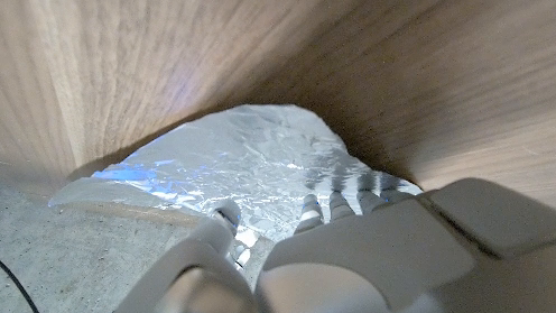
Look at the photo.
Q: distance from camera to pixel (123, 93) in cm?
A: Roughly 12.1 cm
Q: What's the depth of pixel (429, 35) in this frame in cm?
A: Roughly 6.4 cm
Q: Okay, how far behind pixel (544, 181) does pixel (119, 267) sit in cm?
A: Roughly 93.3 cm
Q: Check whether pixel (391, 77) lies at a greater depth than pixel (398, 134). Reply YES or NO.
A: NO
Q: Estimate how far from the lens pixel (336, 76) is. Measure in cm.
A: Roughly 8.4 cm
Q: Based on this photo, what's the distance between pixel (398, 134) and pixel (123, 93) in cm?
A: Roughly 12.6 cm
